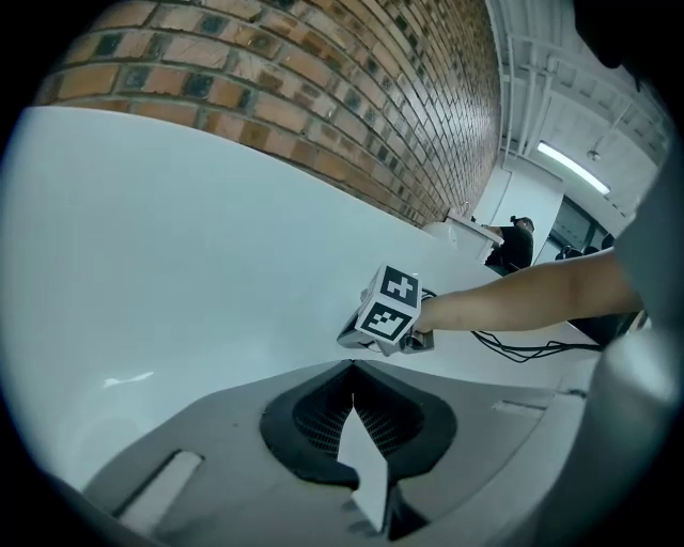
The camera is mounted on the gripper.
depth at the spot at pixel x=350, y=127:
32.2 centimeters
extra camera distance the spot at pixel x=226, y=286 compared to the spot at pixel x=418, y=281:
6.4 centimeters
camera depth of the spot at pixel x=340, y=243:
42.6 centimeters
measured depth of the spot at pixel x=393, y=334:
19.8 centimeters
the spot at pixel x=297, y=220 z-depth:
32.3 centimeters
the spot at pixel x=442, y=245 camera distance:
43.1 centimeters
